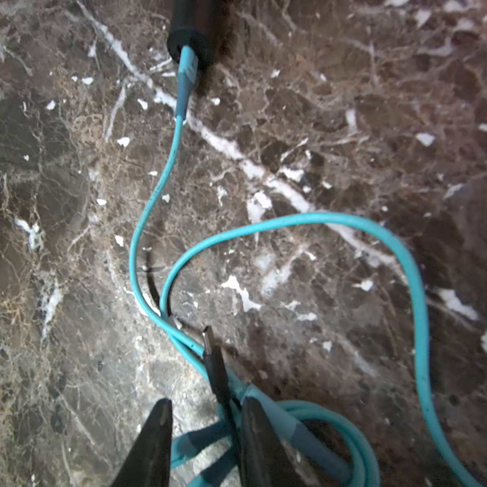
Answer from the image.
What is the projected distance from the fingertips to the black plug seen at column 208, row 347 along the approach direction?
21 millimeters
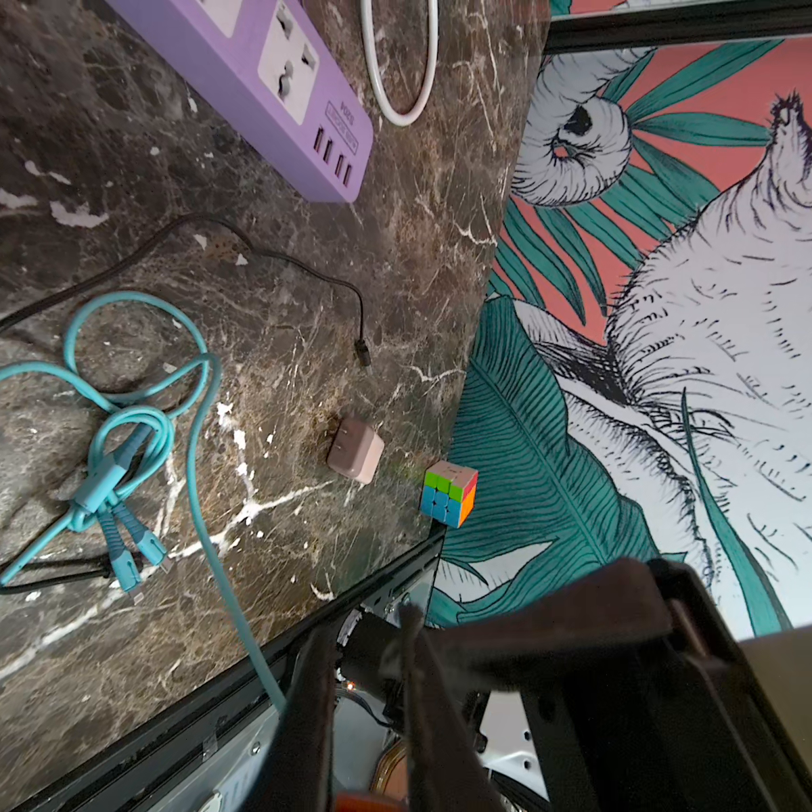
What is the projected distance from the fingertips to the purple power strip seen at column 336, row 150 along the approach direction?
217 millimeters
